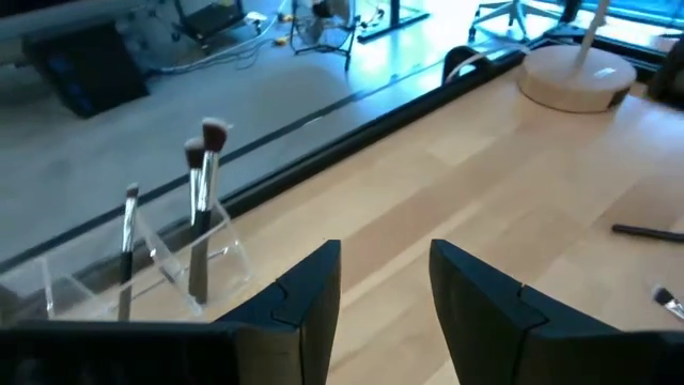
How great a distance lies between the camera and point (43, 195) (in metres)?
1.76

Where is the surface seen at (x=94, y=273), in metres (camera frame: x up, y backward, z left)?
(-0.063, -0.279, 0.204)

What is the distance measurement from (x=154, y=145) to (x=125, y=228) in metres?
1.98

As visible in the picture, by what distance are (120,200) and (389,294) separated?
180.4 cm

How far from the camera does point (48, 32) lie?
6.653 ft

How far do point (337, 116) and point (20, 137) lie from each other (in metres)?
2.01

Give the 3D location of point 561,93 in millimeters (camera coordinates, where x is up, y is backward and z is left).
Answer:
(136, -455, -287)

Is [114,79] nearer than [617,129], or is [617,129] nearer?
[617,129]

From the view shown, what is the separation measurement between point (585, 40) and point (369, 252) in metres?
0.42

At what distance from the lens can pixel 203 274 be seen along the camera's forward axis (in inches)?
11.43

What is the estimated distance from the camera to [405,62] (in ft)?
8.14

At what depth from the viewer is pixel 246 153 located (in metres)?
1.88

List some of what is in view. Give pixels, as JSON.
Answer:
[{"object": "clear cups", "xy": [203, 262]}]

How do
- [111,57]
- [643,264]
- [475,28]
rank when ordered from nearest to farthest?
[643,264] < [111,57] < [475,28]

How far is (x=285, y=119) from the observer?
2.08m

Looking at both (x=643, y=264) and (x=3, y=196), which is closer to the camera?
(x=643, y=264)

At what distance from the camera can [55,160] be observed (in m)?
1.97

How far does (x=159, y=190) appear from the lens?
171.3 centimetres
